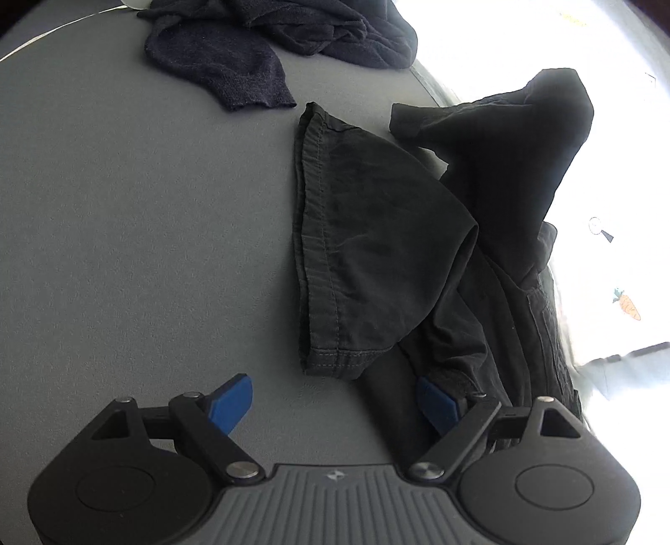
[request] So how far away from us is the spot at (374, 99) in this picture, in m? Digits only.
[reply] 0.355
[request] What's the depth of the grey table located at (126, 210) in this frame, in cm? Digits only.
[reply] 16.9
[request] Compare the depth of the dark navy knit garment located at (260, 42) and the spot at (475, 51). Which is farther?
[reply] spot at (475, 51)
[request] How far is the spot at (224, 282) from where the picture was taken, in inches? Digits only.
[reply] 7.6
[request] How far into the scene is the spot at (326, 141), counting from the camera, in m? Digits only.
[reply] 0.269
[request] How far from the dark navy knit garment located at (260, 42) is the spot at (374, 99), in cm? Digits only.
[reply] 16.9
